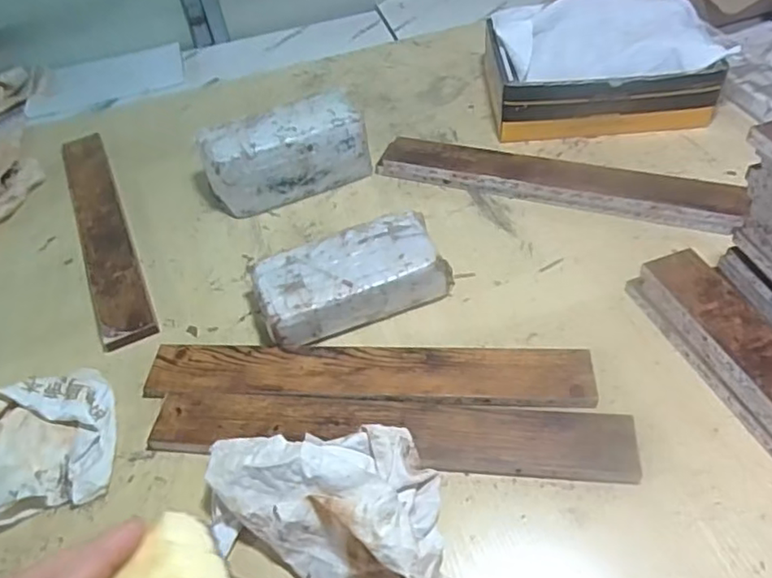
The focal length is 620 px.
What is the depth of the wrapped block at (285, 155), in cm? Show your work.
Endpoints: (207, 179), (365, 130)
True size: about 22.8 cm
Size in the image = sqrt((365 - 207)^2 + (179 - 130)^2) = 165 px
Distance = focal length * true size / size in the image = 620 * 22.8 / 165 = 85.7 cm
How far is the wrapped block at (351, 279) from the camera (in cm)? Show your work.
Endpoints: (259, 313), (436, 249)
True size: about 21.3 cm
Size in the image = sqrt((436 - 259)^2 + (313 - 249)^2) = 188 px
Distance = focal length * true size / size in the image = 620 * 21.3 / 188 = 70.2 cm
